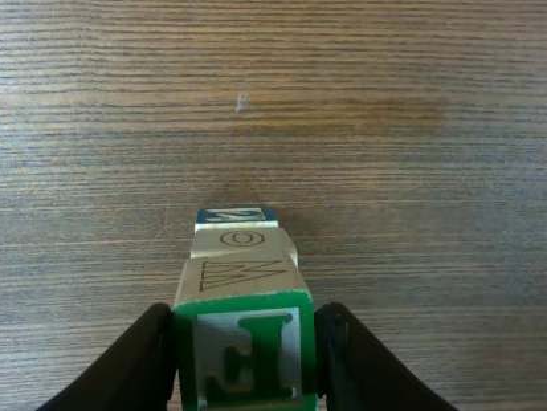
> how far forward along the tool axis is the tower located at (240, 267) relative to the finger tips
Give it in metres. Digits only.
0.018
